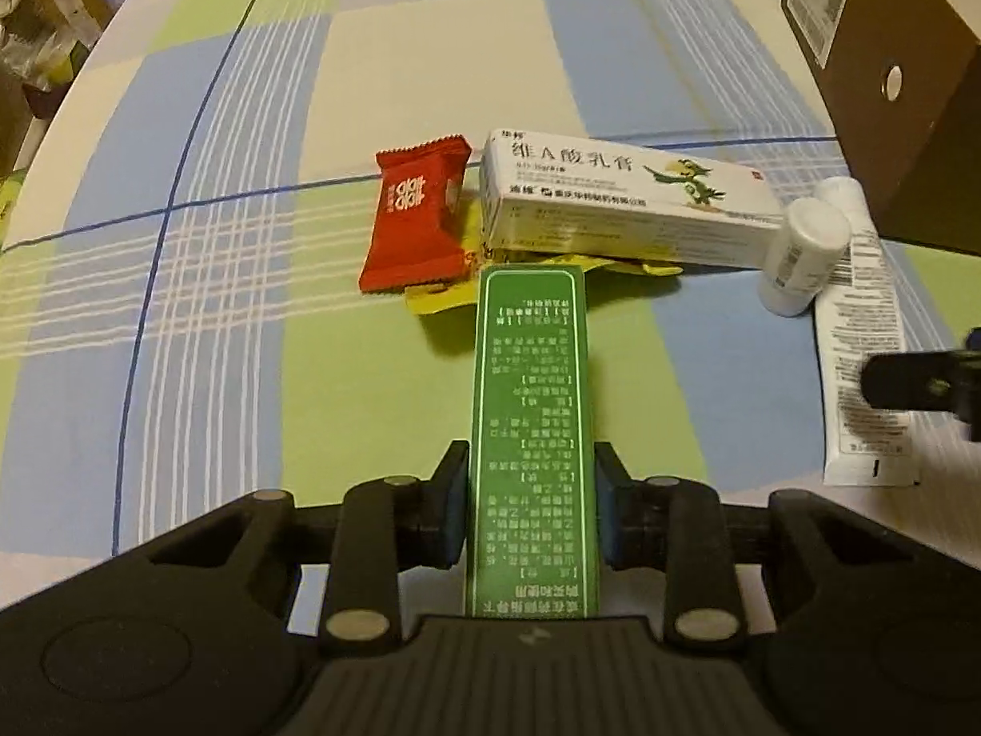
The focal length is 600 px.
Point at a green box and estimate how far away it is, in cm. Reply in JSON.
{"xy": [534, 532], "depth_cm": 12.7}
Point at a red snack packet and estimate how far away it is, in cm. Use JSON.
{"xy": [414, 246], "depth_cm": 22.9}
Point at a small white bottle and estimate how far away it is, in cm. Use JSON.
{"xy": [814, 235], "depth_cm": 20.2}
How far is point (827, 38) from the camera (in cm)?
31.1
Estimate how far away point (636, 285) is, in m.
0.24
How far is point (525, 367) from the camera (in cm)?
15.0
